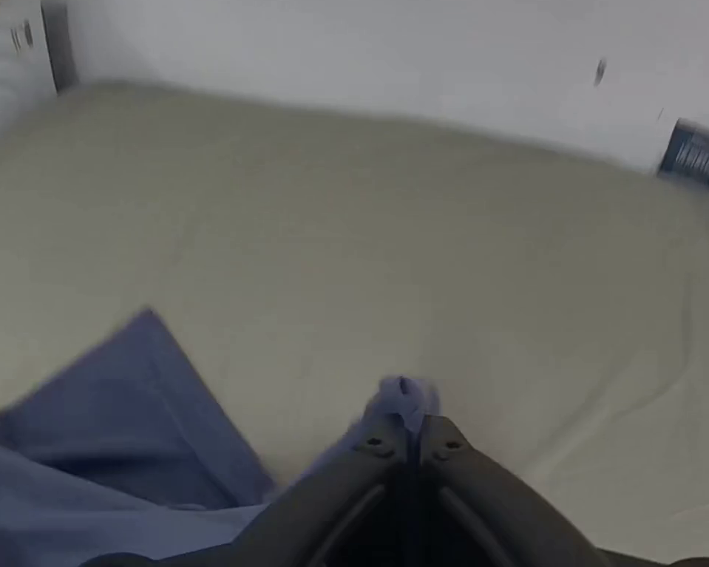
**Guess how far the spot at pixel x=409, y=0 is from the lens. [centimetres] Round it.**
76 cm.

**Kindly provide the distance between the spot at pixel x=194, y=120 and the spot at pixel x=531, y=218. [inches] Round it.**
28 in.

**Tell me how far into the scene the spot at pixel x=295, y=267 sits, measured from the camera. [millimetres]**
516 mm.

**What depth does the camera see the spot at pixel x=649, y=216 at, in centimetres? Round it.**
62 cm.

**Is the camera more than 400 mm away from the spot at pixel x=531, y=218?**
Yes.

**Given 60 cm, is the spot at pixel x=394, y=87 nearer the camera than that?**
No.

